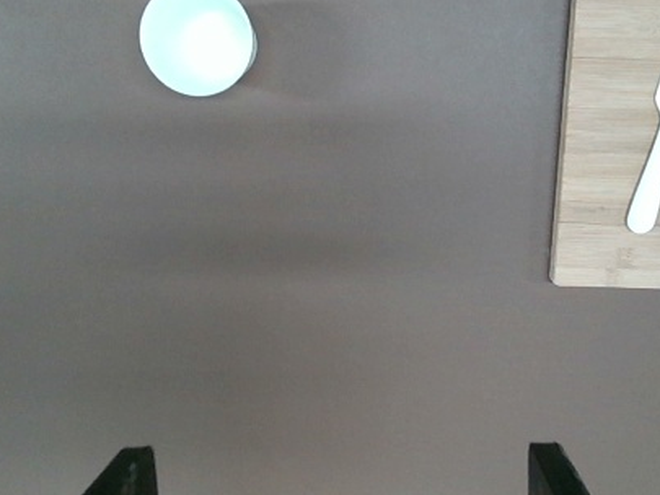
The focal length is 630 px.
Check which of the point at (35,272) and the wooden cutting board at (607,158) is farther from the camera.
The point at (35,272).
Could you figure out which of the point at (567,122) and the point at (189,316) is farther away?
The point at (189,316).
From where this photo was taken, how far away is the point at (118,302)?
57.7 cm.
Let me know the depth of the point at (93,17).
51.5 cm.
Can you measure the point at (189,316) to the wooden cutting board at (607,158)?
38.0 cm.
Estimate depth: the point at (507,178).
51.1 cm.
What's the depth of the point at (54,52) in this frame?
52.6 cm.
